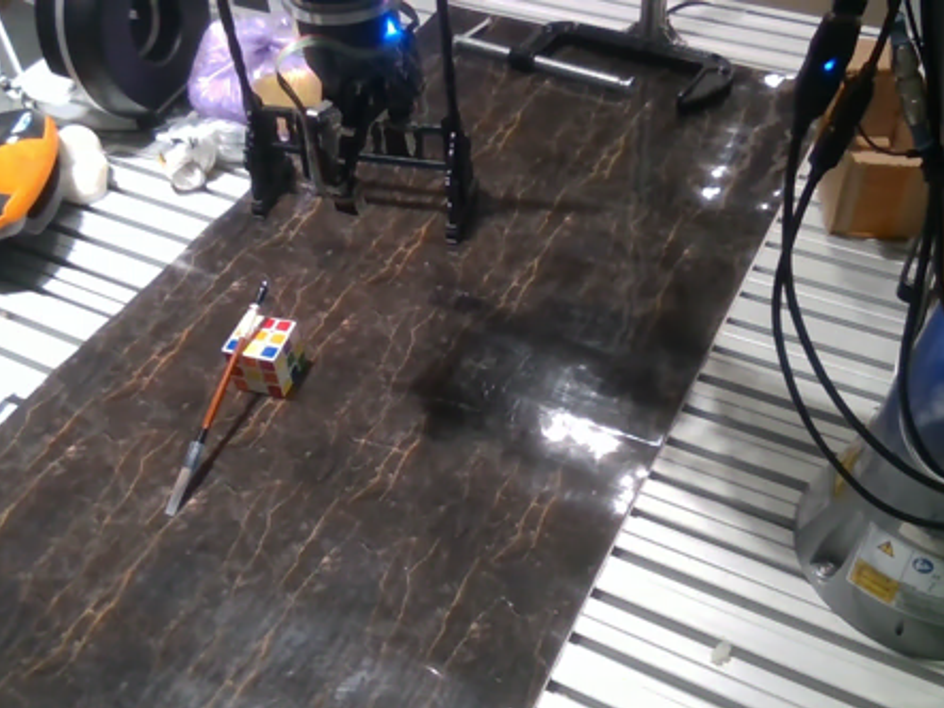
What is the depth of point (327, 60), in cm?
71.3
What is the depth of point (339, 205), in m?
0.79
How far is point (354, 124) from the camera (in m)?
0.75
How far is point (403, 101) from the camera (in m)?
0.80
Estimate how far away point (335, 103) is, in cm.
73.3
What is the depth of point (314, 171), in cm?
75.3
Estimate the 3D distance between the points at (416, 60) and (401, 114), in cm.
4.6
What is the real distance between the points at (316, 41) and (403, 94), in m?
0.11
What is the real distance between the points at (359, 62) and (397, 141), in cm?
14.0
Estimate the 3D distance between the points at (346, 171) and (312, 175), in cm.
2.7
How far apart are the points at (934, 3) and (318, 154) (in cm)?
43.2
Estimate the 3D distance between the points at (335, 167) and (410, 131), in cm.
11.1
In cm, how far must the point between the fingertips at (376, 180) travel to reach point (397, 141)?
4.4
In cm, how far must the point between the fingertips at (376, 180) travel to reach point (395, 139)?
4.4
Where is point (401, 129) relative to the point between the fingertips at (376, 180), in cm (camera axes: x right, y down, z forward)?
2.1, -4.5, 0.4
